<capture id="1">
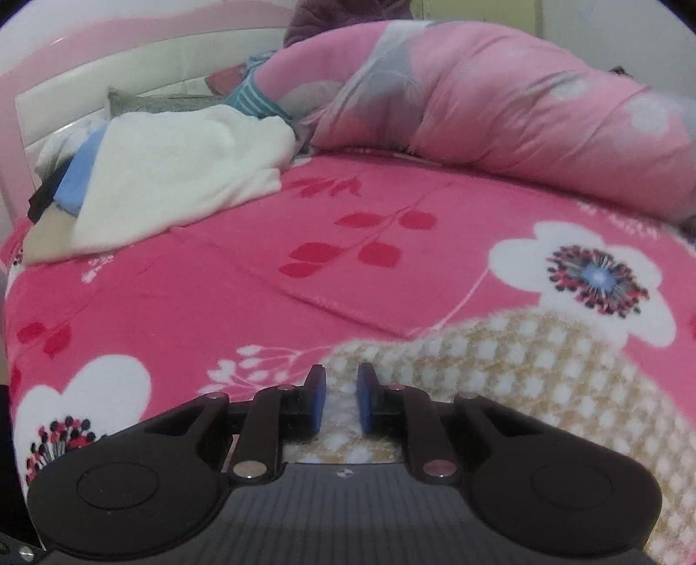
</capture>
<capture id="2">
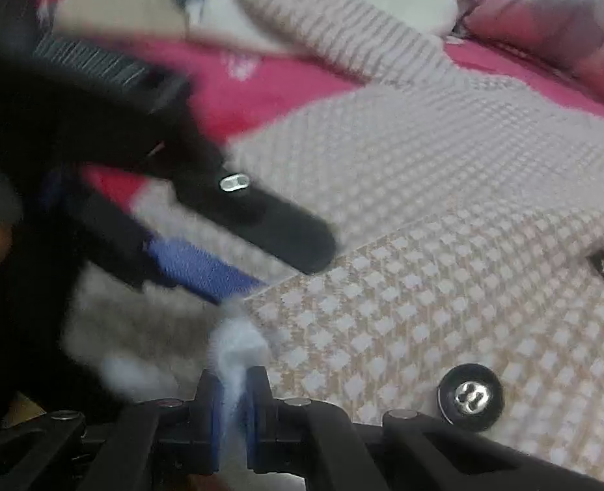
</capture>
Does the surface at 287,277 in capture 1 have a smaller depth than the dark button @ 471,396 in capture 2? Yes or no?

No.

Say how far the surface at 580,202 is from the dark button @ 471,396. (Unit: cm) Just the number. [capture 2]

23.1

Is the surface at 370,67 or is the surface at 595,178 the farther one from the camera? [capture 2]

surface at 370,67

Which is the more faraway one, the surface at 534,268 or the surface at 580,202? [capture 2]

surface at 580,202

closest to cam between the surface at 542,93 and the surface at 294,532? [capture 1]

surface at 294,532

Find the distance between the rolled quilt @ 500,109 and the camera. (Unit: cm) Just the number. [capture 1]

37.7

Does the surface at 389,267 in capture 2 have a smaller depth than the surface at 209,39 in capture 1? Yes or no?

Yes.

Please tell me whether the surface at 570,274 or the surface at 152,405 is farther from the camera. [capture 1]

surface at 570,274

